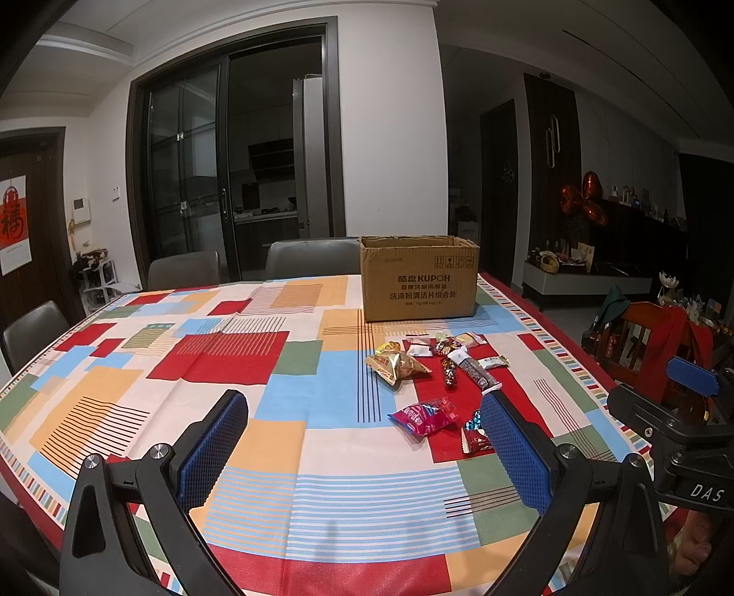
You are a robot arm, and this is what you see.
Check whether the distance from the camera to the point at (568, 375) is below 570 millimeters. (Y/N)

Y.

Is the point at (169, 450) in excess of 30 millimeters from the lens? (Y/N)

Y.

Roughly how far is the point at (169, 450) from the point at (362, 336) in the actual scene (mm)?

464

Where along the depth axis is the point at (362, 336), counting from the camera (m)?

0.523

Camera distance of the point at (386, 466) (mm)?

264

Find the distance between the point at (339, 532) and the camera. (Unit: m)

0.192

